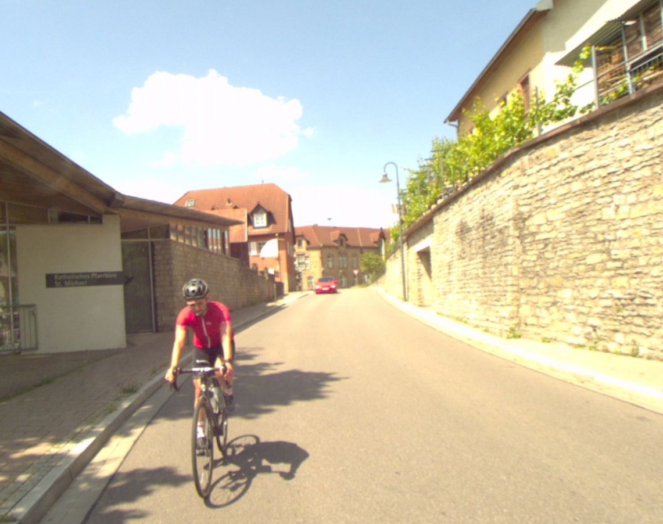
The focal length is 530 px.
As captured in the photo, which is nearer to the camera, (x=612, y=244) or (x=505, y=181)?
(x=612, y=244)

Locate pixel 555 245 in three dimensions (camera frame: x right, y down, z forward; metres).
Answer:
(4.03, -0.28, 10.91)

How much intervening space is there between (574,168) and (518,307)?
10.1 ft

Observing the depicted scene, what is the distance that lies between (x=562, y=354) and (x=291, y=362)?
16.3 ft

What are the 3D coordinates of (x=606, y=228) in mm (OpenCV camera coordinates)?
(4370, -518, 9725)

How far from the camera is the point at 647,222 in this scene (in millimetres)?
8990

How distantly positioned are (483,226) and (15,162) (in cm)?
1077

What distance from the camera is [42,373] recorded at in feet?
28.9

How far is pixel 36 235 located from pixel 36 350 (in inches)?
101

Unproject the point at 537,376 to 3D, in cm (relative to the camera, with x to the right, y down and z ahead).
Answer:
(321, 189, 930)

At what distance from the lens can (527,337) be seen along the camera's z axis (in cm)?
1174

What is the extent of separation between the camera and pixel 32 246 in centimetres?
1082

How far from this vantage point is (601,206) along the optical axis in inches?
387

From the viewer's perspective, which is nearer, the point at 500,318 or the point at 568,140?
the point at 568,140

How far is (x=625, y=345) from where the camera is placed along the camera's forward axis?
9.36m

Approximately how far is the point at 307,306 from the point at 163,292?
13771 mm

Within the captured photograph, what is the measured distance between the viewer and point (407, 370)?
9742 mm

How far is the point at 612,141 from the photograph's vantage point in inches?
378

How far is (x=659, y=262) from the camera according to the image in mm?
8762

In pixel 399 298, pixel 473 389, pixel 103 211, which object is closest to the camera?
pixel 473 389

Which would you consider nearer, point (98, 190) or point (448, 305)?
point (98, 190)

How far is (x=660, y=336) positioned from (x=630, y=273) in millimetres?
1109

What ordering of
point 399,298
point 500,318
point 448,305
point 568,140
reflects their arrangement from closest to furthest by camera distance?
point 568,140, point 500,318, point 448,305, point 399,298
